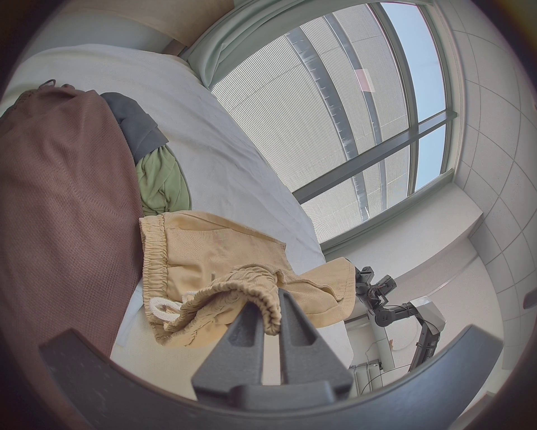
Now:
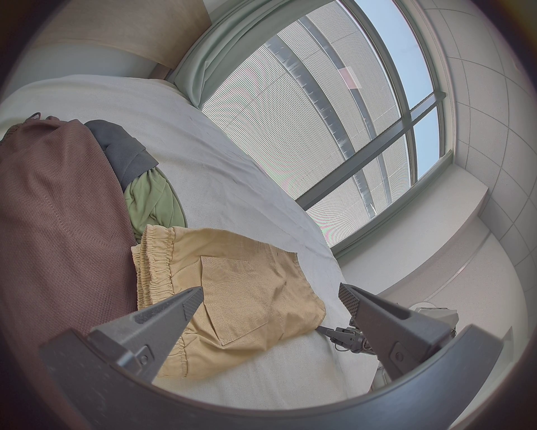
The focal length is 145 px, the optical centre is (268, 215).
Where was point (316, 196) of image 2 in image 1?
[313, 192]
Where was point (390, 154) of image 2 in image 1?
[392, 162]
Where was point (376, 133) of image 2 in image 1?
[382, 138]
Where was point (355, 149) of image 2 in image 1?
[358, 151]
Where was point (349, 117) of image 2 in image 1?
[358, 119]
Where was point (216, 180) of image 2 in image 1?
[220, 164]
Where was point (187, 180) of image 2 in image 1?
[193, 160]
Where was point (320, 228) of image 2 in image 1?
[313, 223]
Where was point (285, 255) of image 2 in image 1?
[276, 244]
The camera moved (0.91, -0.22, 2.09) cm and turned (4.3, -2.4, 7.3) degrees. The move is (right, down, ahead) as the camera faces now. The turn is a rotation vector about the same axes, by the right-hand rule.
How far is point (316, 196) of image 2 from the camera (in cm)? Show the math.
In image 1: (313, 192)
Lens distortion: small
Corrected for the turn = (313, 192) rotated by (-4.3, 2.4, -7.3) degrees = (317, 197)
Parallax in x = 317 - 316 = 1 px, too small to triangulate
Depth ≈ 144.7 cm
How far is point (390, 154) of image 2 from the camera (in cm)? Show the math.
In image 1: (392, 162)
Lens distortion: too large to triangulate
Depth ≈ 125.8 cm
